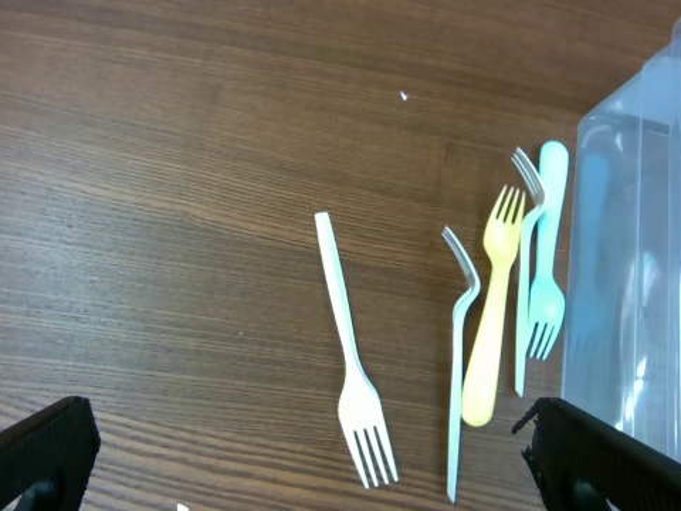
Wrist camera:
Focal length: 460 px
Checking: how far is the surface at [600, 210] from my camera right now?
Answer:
About 13 in.
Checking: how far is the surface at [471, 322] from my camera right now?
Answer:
About 12 in.
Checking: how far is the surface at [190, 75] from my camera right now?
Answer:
About 12 in.
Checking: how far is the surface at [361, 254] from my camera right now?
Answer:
About 12 in.
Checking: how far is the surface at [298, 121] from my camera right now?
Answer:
About 13 in.
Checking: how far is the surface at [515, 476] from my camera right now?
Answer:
About 11 in.
